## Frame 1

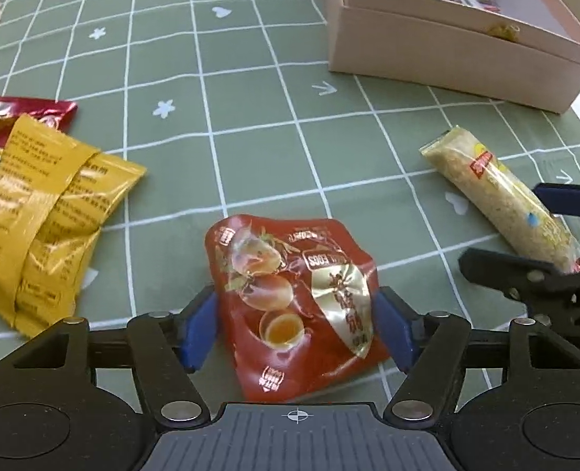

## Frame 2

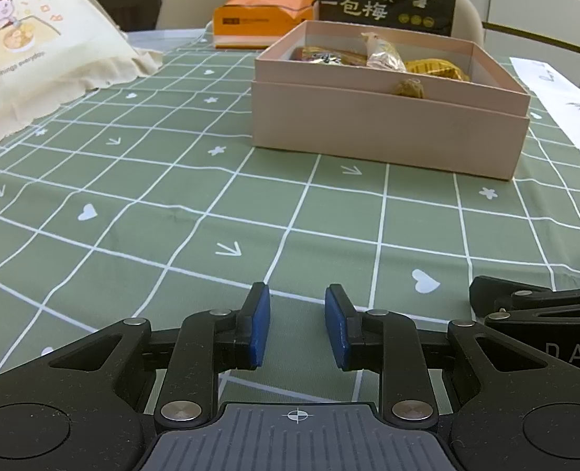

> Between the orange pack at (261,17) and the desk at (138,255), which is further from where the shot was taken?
The orange pack
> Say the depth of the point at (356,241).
21.2 cm
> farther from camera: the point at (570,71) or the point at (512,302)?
The point at (570,71)
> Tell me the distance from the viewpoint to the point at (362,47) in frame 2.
39.6 cm
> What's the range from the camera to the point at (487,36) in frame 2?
110.6 cm
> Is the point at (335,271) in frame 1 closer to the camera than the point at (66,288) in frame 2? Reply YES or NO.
YES
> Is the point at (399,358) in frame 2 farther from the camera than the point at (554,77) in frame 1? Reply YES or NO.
NO
